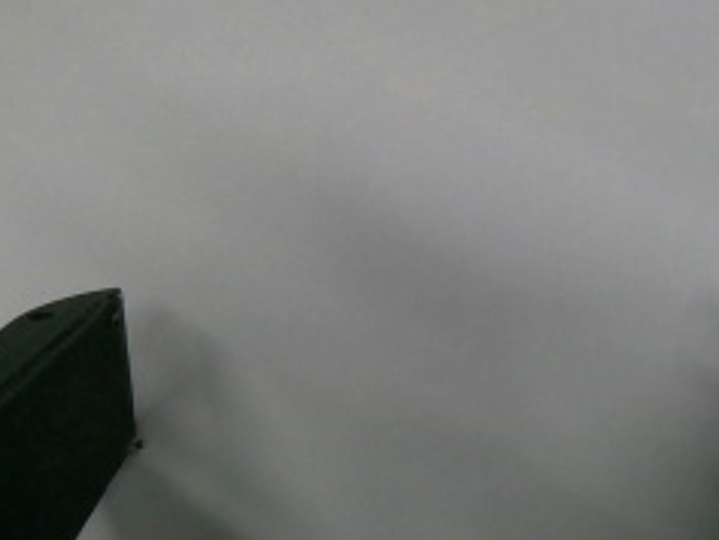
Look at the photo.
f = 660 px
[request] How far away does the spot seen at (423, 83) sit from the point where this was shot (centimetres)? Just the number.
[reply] 12.7
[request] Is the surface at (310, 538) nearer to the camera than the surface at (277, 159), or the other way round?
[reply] surface at (310, 538)
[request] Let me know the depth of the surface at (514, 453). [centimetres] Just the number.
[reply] 9.6
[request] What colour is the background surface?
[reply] The background surface is a plain grey.
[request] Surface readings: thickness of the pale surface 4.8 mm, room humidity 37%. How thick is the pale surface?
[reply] The pale surface is listed as 4.8 mm thick.
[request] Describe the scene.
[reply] A plain, blurry grey surface fills most of the view, with soft shadows across it. A dark, angular piece, probably part of the gripper, juts in at the lower left. No other distinct objects are visible.
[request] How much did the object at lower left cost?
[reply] Can't tell from the photo.
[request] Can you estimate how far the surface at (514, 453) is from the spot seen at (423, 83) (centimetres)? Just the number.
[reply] 7.1
